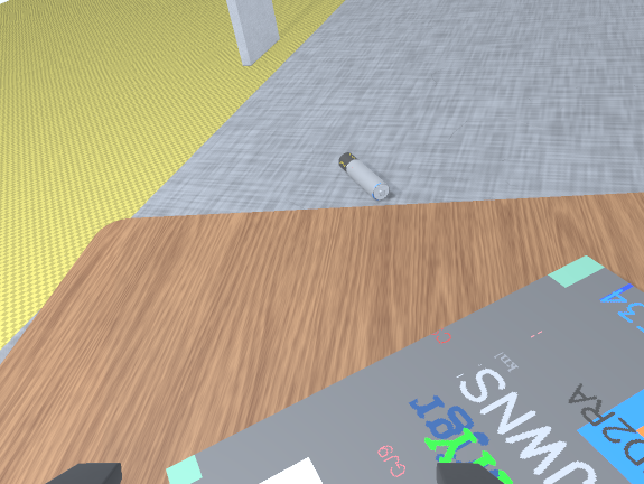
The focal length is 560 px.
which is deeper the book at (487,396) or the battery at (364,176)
The battery.
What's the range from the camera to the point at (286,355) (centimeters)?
Around 23.0 centimeters.
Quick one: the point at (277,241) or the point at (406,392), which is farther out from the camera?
The point at (277,241).
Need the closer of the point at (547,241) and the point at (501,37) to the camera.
The point at (547,241).
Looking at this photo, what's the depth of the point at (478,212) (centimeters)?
Around 28.5 centimeters.
